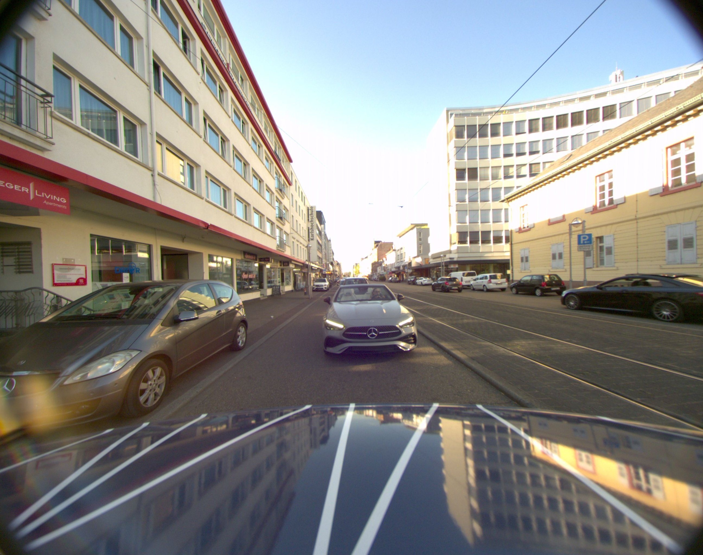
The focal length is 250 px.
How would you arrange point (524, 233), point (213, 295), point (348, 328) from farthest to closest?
point (524, 233) → point (213, 295) → point (348, 328)

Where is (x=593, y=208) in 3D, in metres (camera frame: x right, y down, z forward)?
(16.01, -4.78, 16.40)

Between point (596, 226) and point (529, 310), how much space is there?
11.4 m

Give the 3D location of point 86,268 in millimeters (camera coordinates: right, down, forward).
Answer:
(-6613, -302, 6140)

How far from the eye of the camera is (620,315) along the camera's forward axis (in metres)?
9.23

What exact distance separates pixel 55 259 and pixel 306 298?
49.8 feet

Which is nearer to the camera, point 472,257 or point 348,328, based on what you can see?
point 348,328

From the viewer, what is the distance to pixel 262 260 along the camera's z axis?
59.9 feet

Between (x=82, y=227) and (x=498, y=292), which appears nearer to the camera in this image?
(x=82, y=227)

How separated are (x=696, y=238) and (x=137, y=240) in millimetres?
23280

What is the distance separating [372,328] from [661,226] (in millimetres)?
18322

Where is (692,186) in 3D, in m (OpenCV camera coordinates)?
(16.30, -4.51, 11.86)

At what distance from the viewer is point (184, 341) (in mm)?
3565

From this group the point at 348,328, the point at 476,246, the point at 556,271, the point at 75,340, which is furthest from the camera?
the point at 476,246

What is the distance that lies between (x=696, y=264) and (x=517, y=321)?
11.7 m

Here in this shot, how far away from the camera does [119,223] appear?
6.85m

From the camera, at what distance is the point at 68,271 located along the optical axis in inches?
225

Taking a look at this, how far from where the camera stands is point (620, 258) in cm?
1494

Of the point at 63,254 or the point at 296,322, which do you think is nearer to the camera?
the point at 63,254

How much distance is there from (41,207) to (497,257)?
4281 cm

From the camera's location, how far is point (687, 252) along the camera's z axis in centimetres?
1198

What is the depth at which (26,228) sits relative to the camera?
5.03m

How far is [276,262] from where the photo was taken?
22.4 m
